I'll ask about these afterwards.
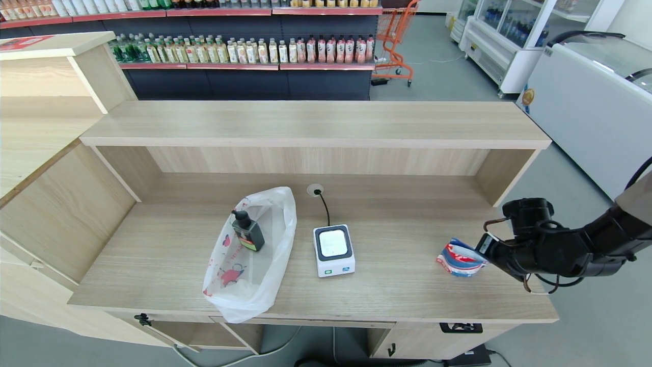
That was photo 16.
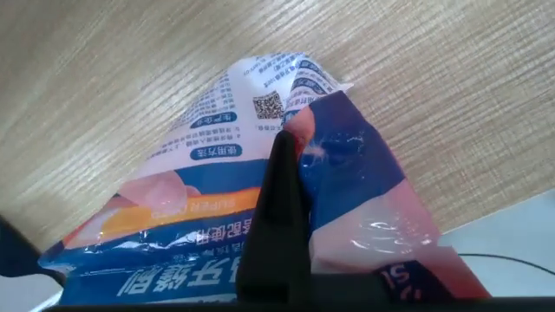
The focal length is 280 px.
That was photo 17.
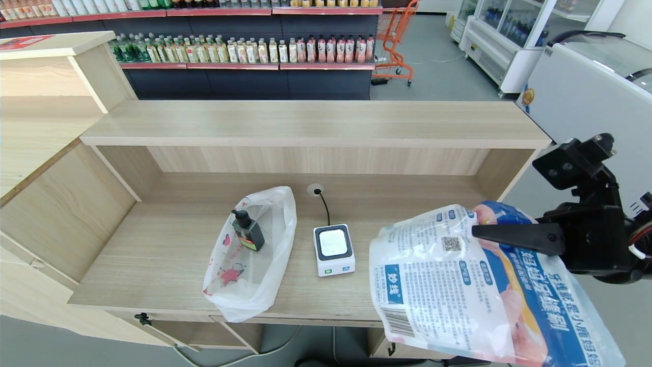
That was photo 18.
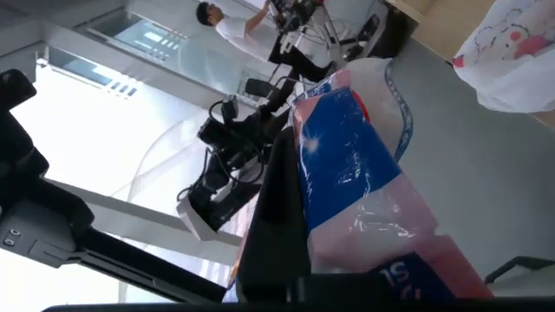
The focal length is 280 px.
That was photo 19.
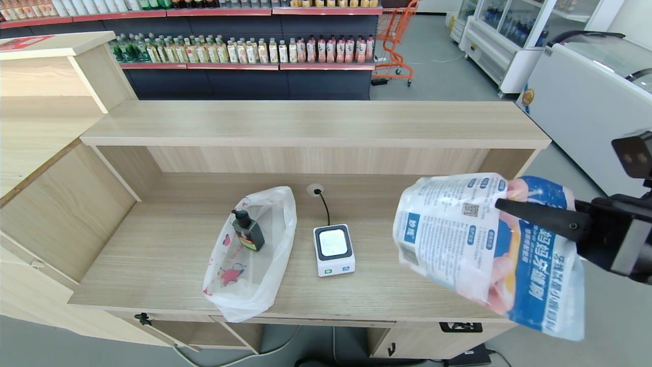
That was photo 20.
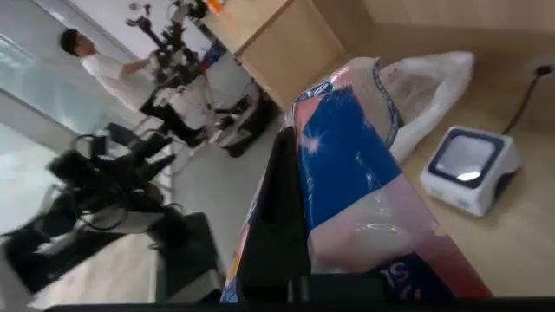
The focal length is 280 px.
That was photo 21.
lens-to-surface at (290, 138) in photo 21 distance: 10.5 cm.
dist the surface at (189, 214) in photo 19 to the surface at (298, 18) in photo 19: 196.9 cm.
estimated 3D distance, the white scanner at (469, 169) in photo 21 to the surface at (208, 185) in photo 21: 235.2 cm.
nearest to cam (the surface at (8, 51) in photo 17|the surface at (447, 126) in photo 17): The surface at (447, 126) in photo 17.
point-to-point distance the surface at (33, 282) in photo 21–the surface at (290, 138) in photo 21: 71.5 cm.
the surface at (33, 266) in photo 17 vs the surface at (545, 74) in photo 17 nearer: The surface at (545, 74) in photo 17.
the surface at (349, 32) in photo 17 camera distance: 14.4 cm.
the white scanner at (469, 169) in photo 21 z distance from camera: 40.7 cm.
